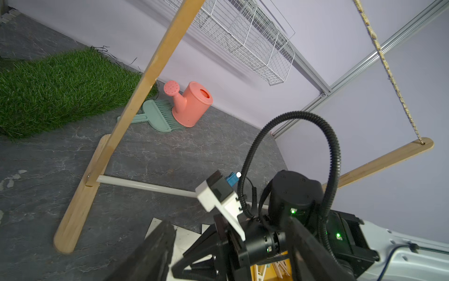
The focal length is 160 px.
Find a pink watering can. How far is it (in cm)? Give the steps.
Position in the image: (192, 103)
Edges: (165, 83), (202, 114)
Span in pixels = √((202 - 165)² + (114 - 83)²) = 48 px
Actual span ≈ 14.9 cm
Distance = focal length × actual span / span in pixels = 160 × 14.9 / 48 = 49.7 cm
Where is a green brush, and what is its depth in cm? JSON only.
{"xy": [156, 109], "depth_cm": 51.2}
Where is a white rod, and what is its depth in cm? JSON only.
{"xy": [108, 179], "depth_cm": 31.8}
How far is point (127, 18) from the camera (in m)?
0.500
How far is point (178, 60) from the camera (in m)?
0.621
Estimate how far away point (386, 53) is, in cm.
72.7
